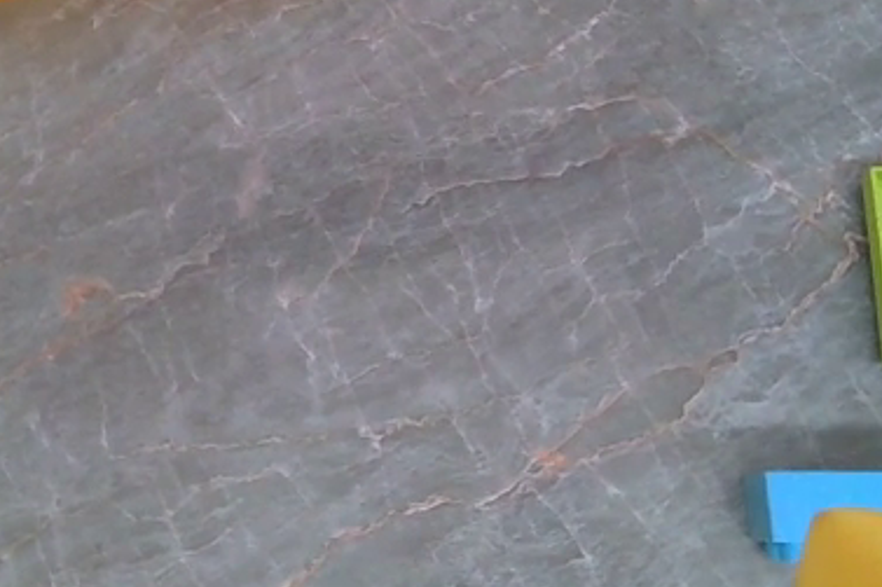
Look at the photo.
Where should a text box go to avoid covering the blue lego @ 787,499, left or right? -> Left.
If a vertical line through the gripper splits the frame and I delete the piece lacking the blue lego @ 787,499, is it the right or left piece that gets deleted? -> Left.
